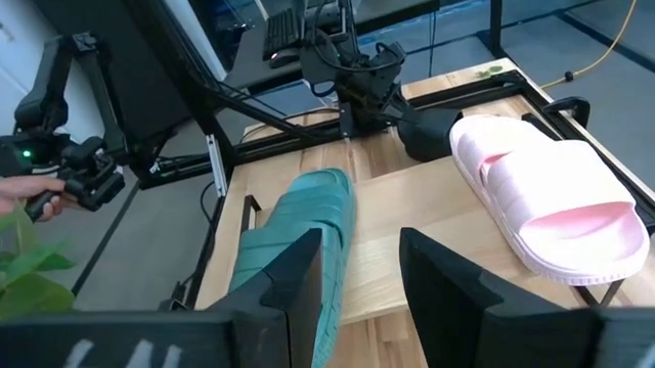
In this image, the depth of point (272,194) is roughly 0.75 meters.
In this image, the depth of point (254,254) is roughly 0.32 meters.
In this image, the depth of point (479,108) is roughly 0.77 meters.
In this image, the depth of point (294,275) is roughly 0.07 meters.
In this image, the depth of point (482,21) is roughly 3.20 meters.
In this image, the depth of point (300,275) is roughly 0.07 meters.
